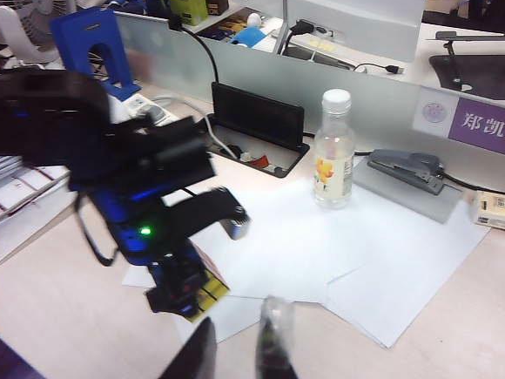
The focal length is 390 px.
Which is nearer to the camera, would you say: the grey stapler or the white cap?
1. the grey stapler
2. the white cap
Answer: 2.
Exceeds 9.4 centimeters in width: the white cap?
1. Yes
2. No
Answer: 2.
